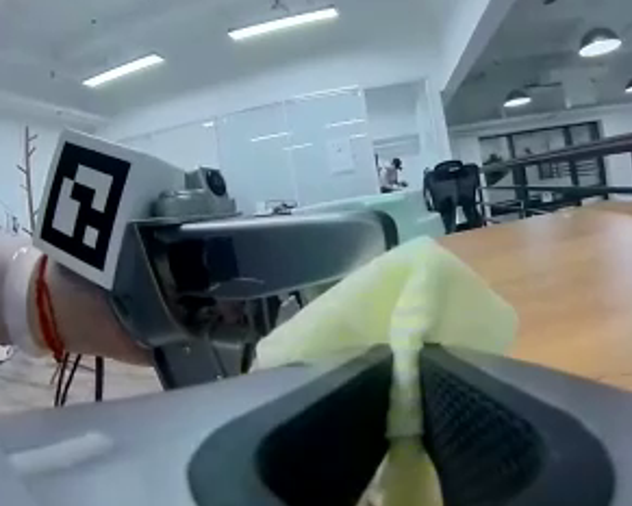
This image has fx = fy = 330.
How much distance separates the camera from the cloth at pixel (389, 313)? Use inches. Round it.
5 inches.
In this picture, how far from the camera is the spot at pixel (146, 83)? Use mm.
4522 millimetres.
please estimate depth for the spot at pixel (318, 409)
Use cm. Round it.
8 centimetres.
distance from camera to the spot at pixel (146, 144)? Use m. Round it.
4.76 metres.
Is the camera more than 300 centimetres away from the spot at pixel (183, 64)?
Yes.
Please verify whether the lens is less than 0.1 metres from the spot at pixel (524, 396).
Yes.
